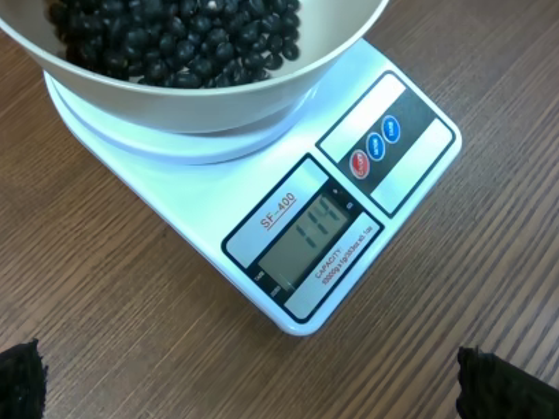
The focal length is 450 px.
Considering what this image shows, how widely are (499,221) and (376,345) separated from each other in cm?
10.7

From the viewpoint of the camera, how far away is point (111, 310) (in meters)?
0.215

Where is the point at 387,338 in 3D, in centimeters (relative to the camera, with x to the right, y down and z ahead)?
(5.6, 6.8, 23.4)

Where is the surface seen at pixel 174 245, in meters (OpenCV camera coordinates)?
(-0.055, 0.019, 0.229)

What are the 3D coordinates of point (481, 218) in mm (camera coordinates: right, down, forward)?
(118, 5, 264)

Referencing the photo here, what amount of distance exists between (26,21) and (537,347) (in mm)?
300

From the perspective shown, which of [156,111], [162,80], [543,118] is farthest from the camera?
[543,118]

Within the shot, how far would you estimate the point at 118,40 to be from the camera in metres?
0.198

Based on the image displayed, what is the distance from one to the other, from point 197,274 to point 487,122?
201 mm

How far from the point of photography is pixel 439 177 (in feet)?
0.816

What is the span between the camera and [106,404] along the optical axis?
203 millimetres

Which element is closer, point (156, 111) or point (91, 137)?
point (156, 111)

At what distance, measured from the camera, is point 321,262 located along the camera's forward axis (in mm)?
221

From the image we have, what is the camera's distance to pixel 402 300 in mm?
242

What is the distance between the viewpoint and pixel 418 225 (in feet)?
0.839

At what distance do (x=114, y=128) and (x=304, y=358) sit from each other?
0.145 metres

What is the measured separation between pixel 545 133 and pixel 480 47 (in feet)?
0.232

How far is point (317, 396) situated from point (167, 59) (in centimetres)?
17.7

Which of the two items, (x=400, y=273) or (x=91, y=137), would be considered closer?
(x=91, y=137)

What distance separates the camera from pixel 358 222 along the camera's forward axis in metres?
0.231

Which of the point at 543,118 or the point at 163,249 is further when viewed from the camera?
the point at 543,118

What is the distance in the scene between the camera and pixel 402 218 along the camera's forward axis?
0.781ft

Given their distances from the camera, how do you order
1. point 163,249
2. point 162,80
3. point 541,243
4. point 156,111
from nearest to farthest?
point 156,111 < point 162,80 < point 163,249 < point 541,243
